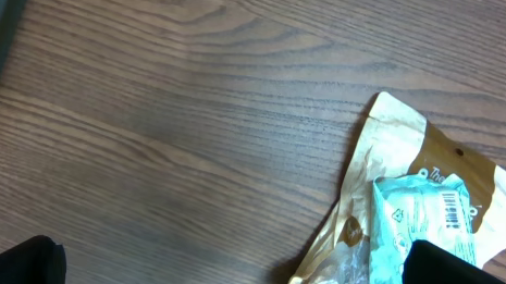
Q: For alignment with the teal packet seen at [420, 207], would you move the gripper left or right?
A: right
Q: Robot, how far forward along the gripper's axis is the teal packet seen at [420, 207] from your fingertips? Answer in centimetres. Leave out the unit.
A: 12.1
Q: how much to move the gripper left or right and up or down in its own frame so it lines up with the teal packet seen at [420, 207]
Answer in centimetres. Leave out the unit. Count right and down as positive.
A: 13.1, 7.8
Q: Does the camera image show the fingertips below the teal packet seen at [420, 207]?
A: yes
